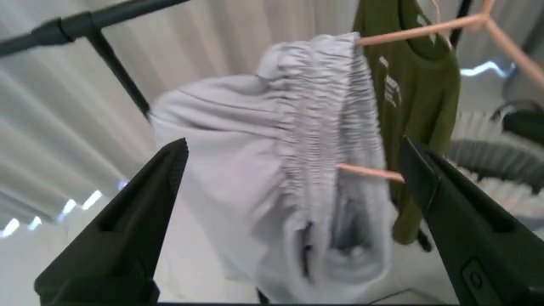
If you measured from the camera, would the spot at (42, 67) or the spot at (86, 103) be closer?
the spot at (42, 67)
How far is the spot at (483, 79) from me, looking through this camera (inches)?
68.6 in
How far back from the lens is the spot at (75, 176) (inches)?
59.1 in
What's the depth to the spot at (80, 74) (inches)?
45.5 in
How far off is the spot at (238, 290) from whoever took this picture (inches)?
47.1 in
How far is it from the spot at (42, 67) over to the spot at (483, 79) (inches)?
93.5 in
